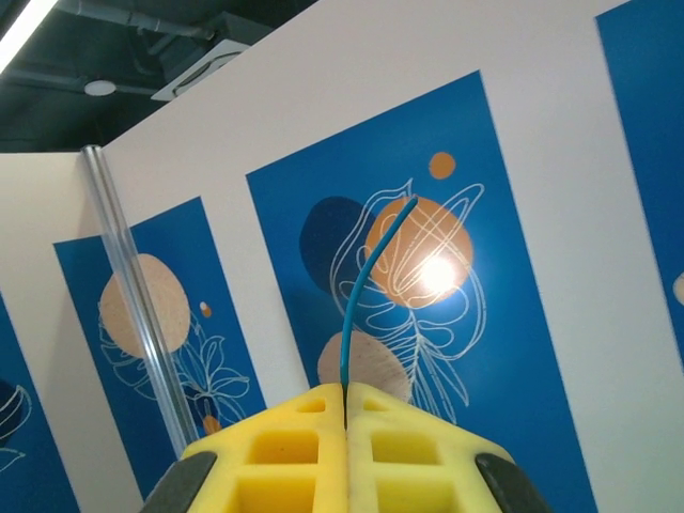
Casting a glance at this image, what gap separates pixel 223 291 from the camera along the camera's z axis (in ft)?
2.71

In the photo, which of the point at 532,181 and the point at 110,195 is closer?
the point at 532,181

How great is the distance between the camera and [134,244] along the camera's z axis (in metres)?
0.94

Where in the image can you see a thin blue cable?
(358,284)

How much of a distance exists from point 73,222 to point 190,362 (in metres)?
0.39

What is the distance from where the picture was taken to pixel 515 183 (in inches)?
20.25

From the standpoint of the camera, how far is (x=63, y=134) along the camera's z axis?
152.60 inches

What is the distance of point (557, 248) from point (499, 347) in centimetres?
15.4

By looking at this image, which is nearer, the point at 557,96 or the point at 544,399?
the point at 557,96

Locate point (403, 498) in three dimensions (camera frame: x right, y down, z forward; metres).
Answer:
(0.009, 0.035, 0.061)

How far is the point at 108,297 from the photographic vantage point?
2.968 ft

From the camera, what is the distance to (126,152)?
0.89 m

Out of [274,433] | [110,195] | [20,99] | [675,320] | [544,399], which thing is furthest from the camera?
[20,99]

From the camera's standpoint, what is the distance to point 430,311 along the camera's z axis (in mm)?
609

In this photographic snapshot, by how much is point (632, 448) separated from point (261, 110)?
70.4 cm

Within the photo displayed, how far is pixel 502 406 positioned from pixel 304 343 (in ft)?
1.11

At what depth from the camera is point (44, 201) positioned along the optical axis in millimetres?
839

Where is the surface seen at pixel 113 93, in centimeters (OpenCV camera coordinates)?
(-190.7, -137.5, 351.1)
